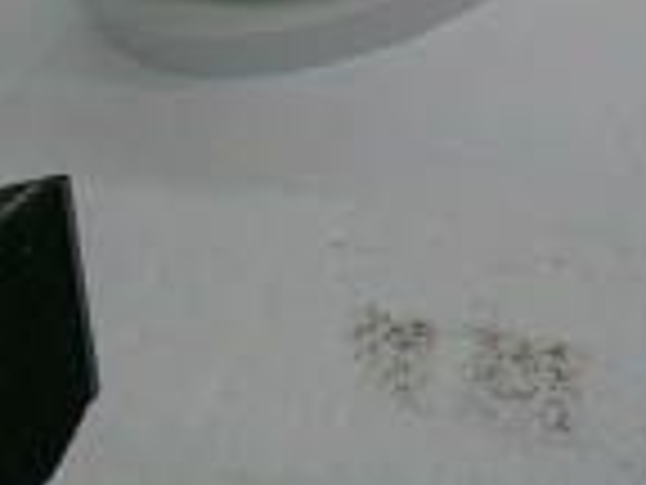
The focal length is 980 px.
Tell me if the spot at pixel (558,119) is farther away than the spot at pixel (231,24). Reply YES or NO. NO
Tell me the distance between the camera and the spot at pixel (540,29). roughly 27cm
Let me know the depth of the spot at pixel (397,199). roughly 24cm
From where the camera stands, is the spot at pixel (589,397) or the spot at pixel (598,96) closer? the spot at pixel (589,397)
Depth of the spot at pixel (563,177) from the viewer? roughly 22cm
